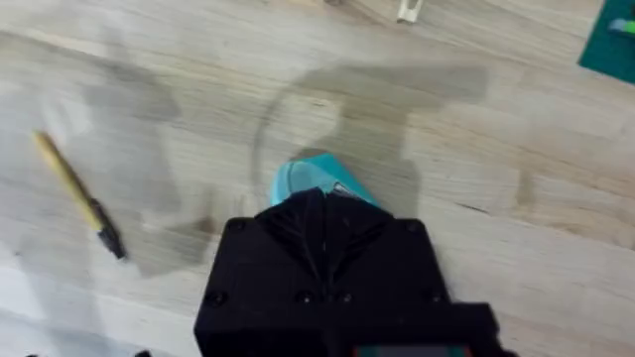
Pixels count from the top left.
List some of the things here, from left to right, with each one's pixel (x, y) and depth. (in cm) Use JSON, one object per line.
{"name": "yellow marker", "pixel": [93, 212], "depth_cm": 35.2}
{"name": "turquoise plastic object", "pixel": [324, 172], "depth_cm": 30.9}
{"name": "green mat", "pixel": [611, 54], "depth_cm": 31.4}

